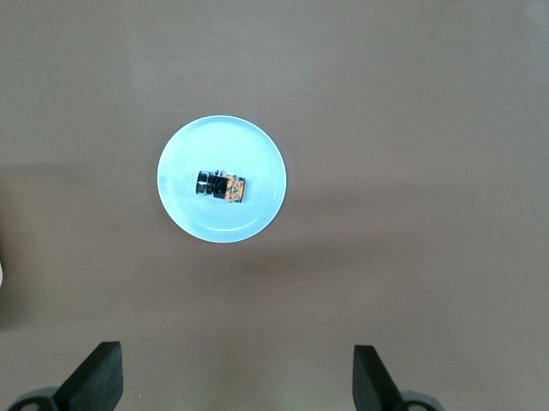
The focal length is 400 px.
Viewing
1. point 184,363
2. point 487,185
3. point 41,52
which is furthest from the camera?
point 184,363

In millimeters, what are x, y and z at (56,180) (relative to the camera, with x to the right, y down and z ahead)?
(-322, -37, 573)

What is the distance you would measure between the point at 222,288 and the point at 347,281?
19.7 cm

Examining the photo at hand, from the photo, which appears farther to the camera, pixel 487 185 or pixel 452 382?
pixel 452 382

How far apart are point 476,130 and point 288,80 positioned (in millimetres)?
283

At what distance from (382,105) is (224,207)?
0.893 feet

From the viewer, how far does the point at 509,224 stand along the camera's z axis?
610 millimetres

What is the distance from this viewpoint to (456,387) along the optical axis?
2.188 feet

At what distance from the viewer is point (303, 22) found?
1.778ft

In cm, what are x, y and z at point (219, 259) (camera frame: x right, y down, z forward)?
(-8.5, 8.4, 60.7)

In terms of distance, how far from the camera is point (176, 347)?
63.5cm

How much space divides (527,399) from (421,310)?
10.27 inches

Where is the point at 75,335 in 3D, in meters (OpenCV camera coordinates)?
(-0.322, 0.210, 0.625)

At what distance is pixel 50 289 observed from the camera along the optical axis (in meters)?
0.608

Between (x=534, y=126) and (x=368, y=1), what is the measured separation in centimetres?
30.3

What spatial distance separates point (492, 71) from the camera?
56.3 centimetres

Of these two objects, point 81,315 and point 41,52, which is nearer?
point 41,52

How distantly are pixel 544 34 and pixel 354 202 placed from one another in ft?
1.148

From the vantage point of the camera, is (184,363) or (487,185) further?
(184,363)

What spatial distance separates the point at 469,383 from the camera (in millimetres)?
666

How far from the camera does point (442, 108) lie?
0.571m

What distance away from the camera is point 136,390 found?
64.9 centimetres

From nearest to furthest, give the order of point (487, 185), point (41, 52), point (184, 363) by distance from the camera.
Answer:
point (41, 52), point (487, 185), point (184, 363)
